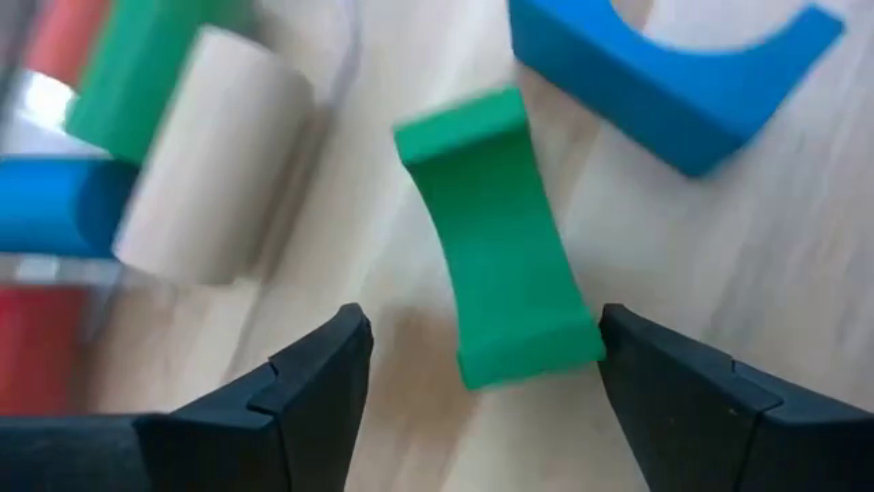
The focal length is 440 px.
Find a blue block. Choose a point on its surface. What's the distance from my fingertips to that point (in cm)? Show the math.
Where the fingertips would meet: pixel (482, 327), depth ≈ 11.0 cm
Blue block: pixel (64, 193), depth ≈ 11.3 cm
Ahead = object depth - fingertip depth = 11.3 - 11.0 = 0.3 cm
Right of the fingertips ≈ -10.7 cm
Down from the fingertips ≈ -3.4 cm
Straight-line distance = sqrt(ahead^2 + right^2 + down^2) = sqrt(0.3^2 + (-10.7)^2 + (-3.4)^2) = 11.2 cm
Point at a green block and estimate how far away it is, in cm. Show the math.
Pixel: (529, 335)
Edge pixels: (449, 110), (537, 373)
Apparent span = sqrt((537 - 449)^2 + (373 - 110)^2) = 277 px
Real span ≈ 5.9 cm
Distance = focal length * real span / apparent span = 440 * 5.9 / 277 = 9.4 cm
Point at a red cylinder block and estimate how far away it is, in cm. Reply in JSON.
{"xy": [44, 309], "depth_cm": 12.1}
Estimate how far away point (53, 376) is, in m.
0.126
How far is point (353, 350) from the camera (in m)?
0.086
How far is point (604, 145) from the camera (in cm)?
11.7
